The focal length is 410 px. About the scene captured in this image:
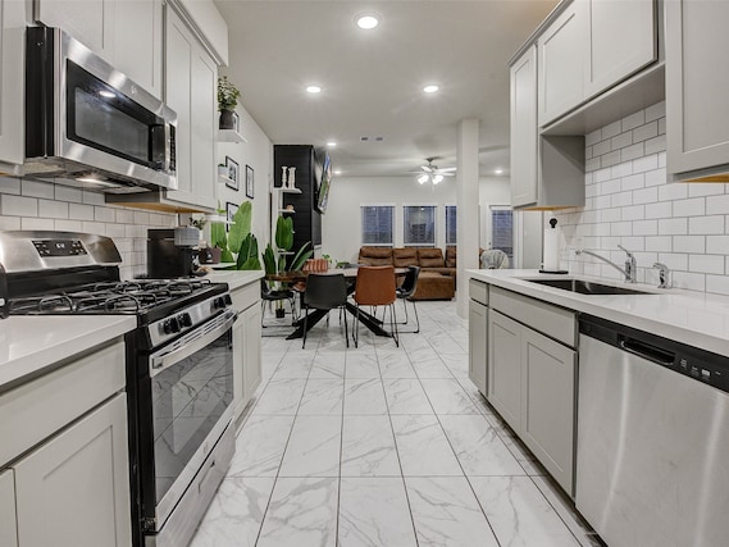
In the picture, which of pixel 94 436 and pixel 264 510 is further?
pixel 264 510

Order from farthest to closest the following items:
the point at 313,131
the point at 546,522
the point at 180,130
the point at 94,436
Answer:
the point at 313,131 > the point at 180,130 > the point at 546,522 > the point at 94,436

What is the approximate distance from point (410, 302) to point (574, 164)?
535cm

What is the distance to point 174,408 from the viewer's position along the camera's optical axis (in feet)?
4.61

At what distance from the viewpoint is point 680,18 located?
4.72 feet

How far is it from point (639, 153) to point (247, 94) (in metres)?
4.15

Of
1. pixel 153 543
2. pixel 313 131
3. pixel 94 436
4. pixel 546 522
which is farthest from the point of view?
pixel 313 131

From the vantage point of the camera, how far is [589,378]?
1.48 m

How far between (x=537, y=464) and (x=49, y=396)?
6.79ft

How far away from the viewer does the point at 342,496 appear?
1.79 meters

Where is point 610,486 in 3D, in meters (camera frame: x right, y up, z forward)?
(0.82, -0.71, 1.36)

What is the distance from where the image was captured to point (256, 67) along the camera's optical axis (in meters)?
4.08

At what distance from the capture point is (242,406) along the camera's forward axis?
7.95 ft

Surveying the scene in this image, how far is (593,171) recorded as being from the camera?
102 inches

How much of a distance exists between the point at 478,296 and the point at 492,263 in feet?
17.9

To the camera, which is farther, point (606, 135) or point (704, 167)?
point (606, 135)

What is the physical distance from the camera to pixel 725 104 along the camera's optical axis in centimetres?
129

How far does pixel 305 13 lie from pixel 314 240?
15.6 ft

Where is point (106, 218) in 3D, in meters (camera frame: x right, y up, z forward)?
(-1.31, 0.28, 2.05)

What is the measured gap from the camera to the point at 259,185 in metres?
6.11

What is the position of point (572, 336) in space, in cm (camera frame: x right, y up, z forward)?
(81, -25, 160)

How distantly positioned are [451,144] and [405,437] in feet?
19.4

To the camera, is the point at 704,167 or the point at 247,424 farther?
the point at 247,424
